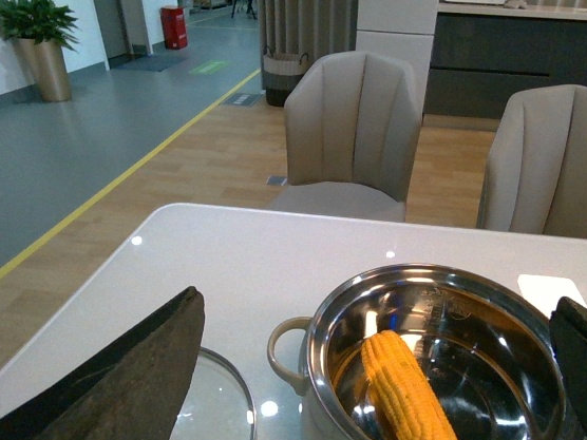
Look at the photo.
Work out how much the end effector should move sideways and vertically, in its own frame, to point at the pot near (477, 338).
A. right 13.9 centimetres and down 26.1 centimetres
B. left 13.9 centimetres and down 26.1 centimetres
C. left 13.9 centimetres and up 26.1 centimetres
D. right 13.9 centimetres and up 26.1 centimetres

A. right 13.9 centimetres and down 26.1 centimetres

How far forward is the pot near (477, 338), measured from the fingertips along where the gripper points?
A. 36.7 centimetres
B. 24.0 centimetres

B. 24.0 centimetres

